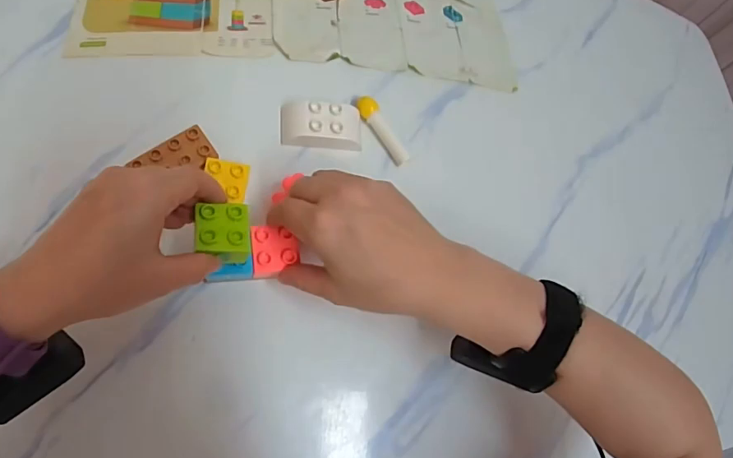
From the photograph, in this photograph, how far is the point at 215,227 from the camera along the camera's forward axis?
0.284m

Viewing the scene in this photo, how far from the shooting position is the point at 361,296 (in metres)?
0.277

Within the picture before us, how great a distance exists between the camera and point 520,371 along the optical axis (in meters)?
0.278

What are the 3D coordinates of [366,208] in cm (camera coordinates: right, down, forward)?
(0.0, -1.1, 27.6)

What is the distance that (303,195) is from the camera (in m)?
0.299

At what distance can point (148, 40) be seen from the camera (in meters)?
0.380

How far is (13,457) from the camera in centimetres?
26.2

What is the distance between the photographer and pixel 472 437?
1.189 ft

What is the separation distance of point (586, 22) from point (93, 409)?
64.5 cm

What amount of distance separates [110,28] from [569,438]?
1.725ft

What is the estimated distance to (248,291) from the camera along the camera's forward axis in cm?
33.9

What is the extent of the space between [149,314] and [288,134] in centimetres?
17.1

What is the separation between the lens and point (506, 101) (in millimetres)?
461

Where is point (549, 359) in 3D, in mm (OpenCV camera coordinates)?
(106, 67, 264)

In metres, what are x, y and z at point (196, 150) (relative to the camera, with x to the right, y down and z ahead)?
(-0.121, -0.059, 0.351)

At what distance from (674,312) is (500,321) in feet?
1.052

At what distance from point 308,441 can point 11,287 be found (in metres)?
0.223
